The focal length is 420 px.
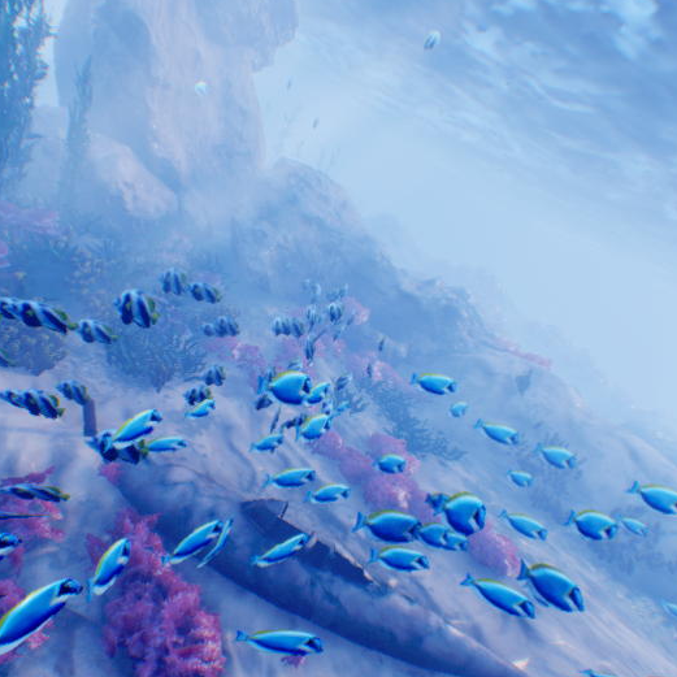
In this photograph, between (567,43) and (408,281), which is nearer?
(567,43)

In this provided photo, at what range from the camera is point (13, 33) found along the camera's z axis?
8385 mm

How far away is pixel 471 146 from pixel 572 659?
39.7 metres

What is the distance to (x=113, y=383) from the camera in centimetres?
965

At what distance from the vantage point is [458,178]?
69106mm

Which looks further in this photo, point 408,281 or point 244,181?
point 244,181

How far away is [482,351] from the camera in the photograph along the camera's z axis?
19.6m

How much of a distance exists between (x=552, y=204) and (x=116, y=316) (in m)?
46.3

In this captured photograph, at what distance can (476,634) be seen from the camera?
6.78 metres

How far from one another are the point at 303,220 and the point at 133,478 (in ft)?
47.0

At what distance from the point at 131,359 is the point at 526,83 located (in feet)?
64.7

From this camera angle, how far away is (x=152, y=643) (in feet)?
16.2

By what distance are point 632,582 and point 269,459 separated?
33.9 ft

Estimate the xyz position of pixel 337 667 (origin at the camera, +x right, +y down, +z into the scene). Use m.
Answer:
(-0.03, 4.82, 5.77)

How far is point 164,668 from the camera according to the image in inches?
194

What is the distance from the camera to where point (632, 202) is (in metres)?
28.4

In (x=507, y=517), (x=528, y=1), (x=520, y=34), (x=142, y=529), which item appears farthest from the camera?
(x=520, y=34)

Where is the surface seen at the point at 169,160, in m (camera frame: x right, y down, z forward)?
(-6.78, -7.03, 16.79)

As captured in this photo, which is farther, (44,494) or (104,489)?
(104,489)

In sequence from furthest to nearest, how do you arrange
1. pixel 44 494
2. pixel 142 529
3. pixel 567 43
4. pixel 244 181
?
1. pixel 244 181
2. pixel 567 43
3. pixel 142 529
4. pixel 44 494

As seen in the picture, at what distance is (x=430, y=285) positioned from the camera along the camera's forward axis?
2097 centimetres

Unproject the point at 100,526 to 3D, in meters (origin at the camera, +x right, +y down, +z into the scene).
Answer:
(-3.91, 3.10, 6.44)

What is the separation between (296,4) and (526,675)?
82.3 ft
